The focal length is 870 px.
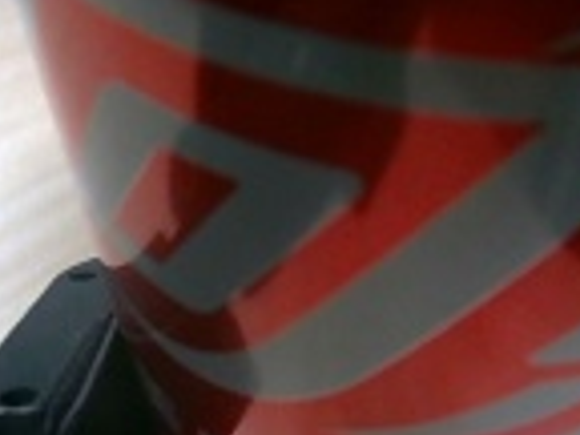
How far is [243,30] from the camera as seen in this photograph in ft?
0.142

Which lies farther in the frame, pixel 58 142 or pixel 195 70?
pixel 58 142

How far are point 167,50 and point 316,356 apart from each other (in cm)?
2.4

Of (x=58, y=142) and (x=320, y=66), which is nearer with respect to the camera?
(x=320, y=66)

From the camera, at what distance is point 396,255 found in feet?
0.169

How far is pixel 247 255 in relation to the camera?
55 millimetres

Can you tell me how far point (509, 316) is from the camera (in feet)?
0.177

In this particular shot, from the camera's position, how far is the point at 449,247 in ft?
0.165

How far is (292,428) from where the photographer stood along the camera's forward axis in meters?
0.067

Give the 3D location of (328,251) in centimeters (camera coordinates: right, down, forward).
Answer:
(0.2, 0.2, 5.2)

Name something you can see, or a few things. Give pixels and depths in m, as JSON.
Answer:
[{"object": "red can", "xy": [489, 235], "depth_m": 0.049}]

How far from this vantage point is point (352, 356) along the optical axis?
59mm

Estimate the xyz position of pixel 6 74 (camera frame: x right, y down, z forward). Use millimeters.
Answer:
(-111, -56, 349)

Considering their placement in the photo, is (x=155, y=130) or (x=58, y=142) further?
(x=58, y=142)

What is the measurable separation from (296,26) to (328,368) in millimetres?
27

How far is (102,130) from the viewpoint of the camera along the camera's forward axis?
0.055 metres
